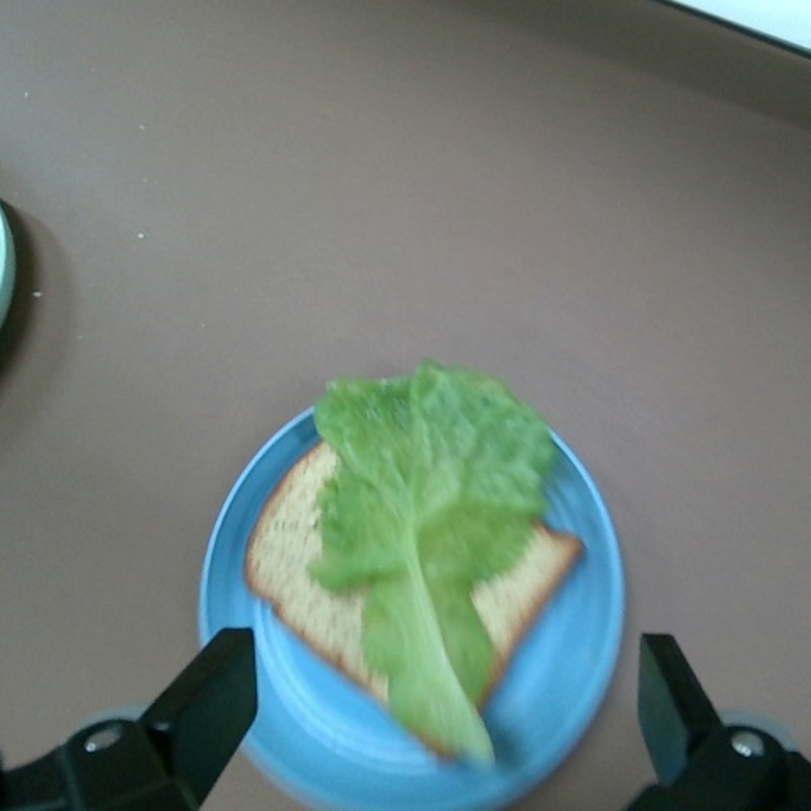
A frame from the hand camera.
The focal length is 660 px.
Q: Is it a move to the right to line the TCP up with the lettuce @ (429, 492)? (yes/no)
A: No.
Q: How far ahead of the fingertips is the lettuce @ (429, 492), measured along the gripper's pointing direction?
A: ~0.121 m.
